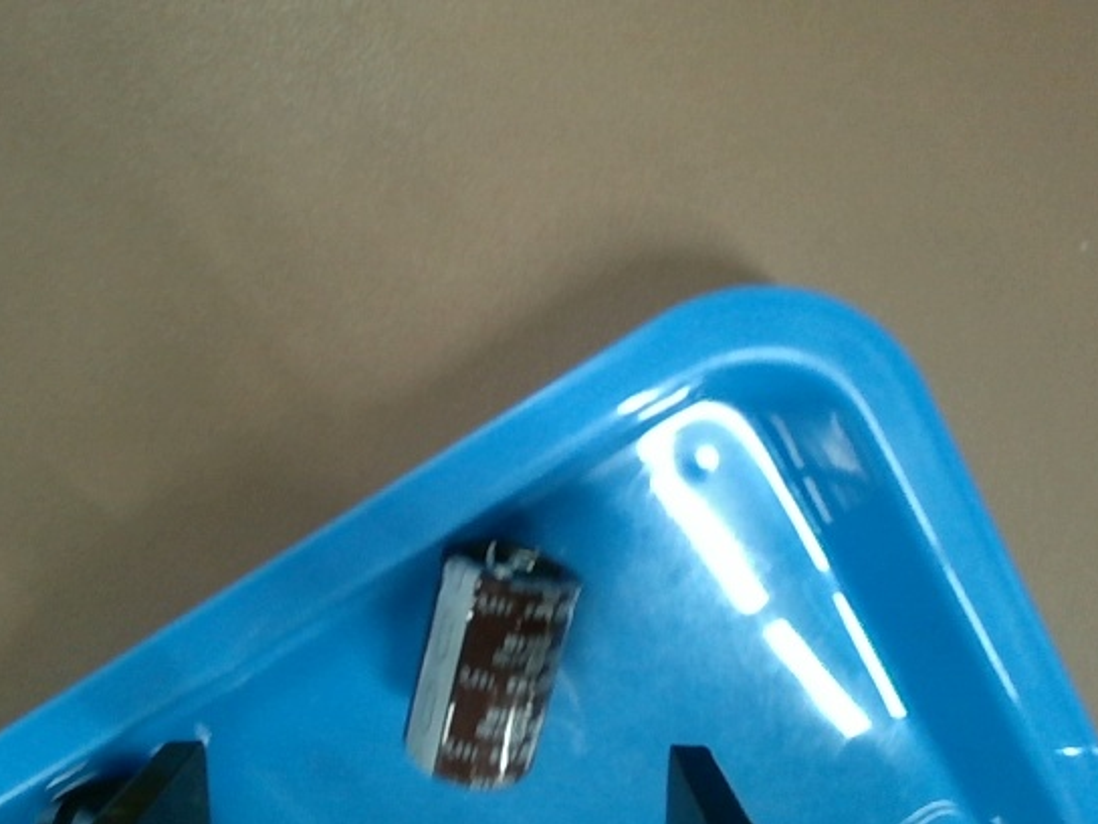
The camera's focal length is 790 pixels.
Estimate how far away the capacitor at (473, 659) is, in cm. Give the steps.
Real size ≈ 2.7 cm
Opposite edges: (426, 646), (553, 681)
Size in pixels = √((553 − 426)² + (681 − 646)²) = 132 px
Distance from the camera = focal length × real size / size in pixels = 790 × 2.7 / 132 = 16.2 cm
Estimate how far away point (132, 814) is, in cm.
12.2
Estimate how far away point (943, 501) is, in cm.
14.9
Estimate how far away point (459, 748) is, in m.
0.159
